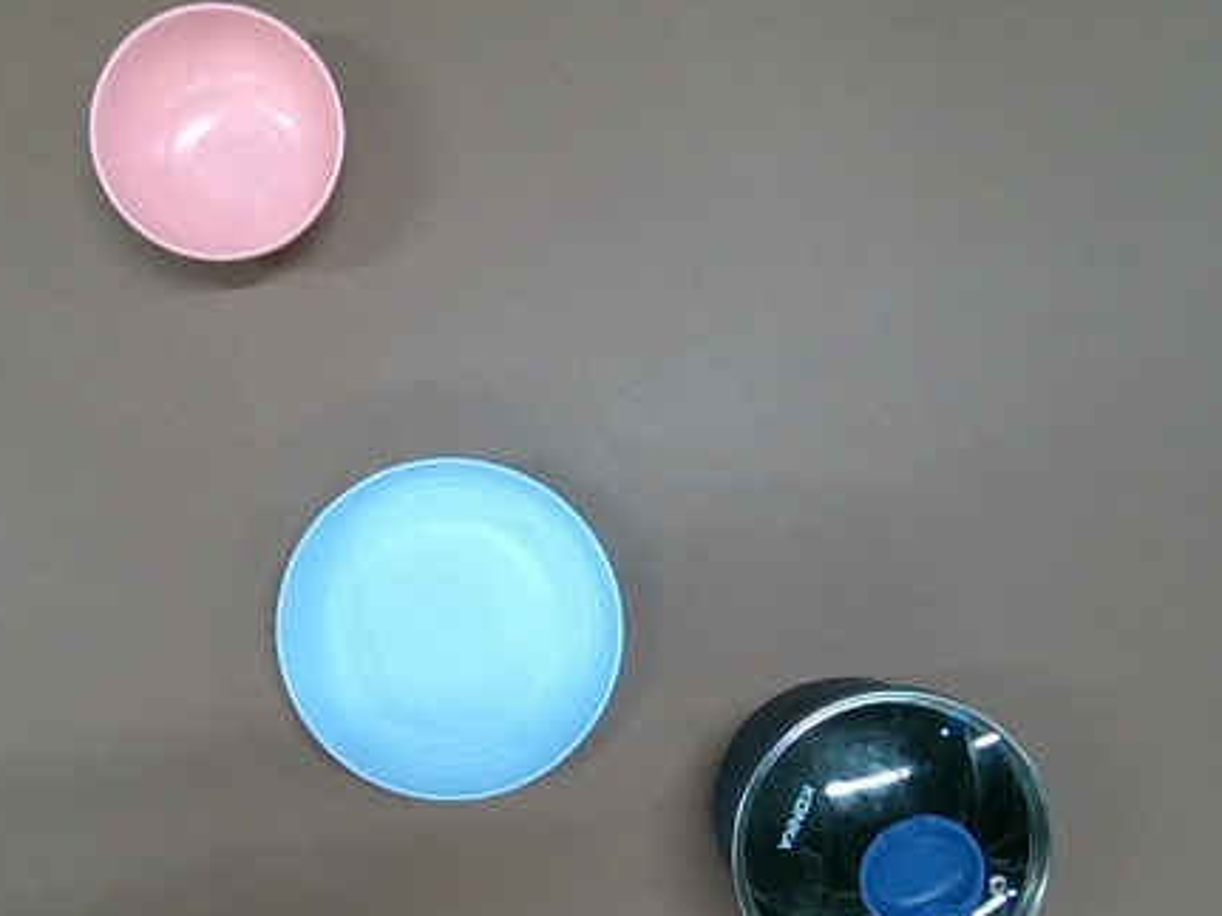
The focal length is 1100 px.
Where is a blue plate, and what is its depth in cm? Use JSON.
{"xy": [449, 628], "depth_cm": 65.5}
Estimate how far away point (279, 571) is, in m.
0.66
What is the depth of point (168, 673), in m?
0.66
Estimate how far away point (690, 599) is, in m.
0.66
